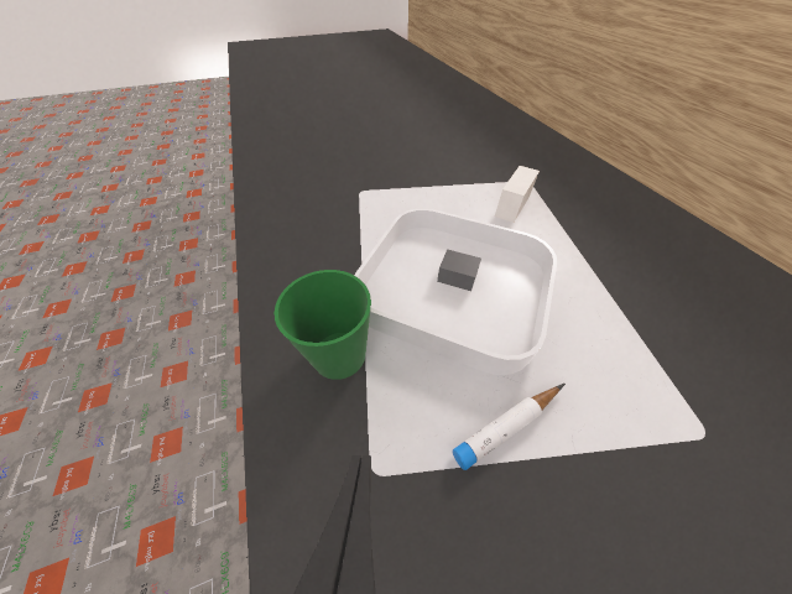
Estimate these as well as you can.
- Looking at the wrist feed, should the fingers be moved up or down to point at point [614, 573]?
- down
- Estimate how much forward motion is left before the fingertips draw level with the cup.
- 19.9 cm
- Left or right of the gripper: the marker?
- right
